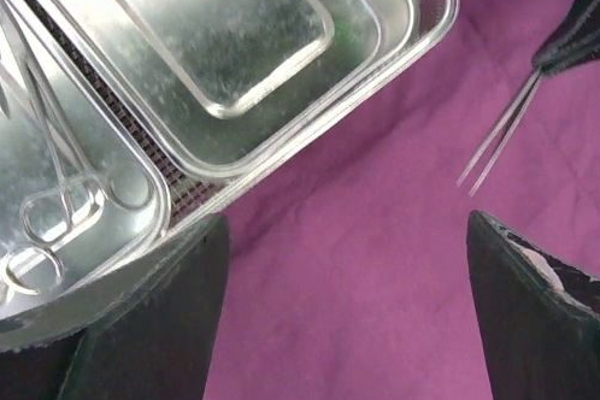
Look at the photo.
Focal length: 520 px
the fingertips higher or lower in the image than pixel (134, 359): higher
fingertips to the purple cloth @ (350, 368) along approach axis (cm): 2.2
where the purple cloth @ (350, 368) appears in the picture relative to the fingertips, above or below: below
